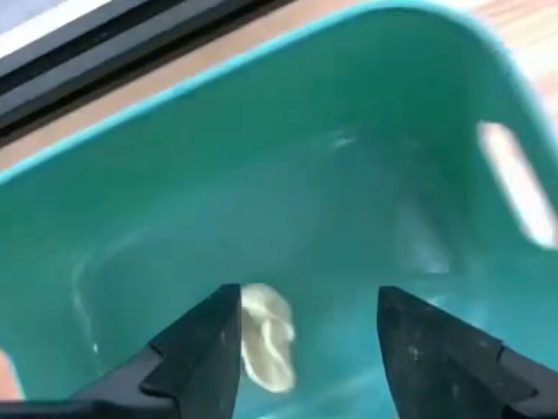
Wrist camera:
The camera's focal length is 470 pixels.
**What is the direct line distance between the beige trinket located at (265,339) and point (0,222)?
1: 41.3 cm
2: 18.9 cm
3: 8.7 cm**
3

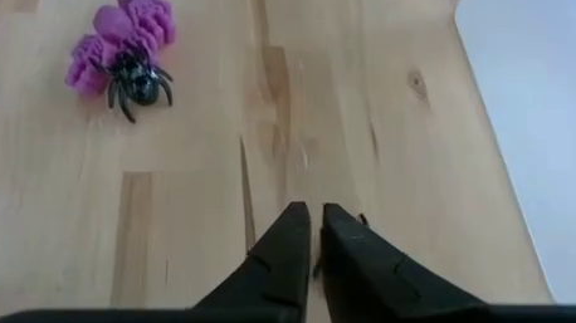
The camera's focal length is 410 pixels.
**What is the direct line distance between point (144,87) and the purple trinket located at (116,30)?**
2.5 cm

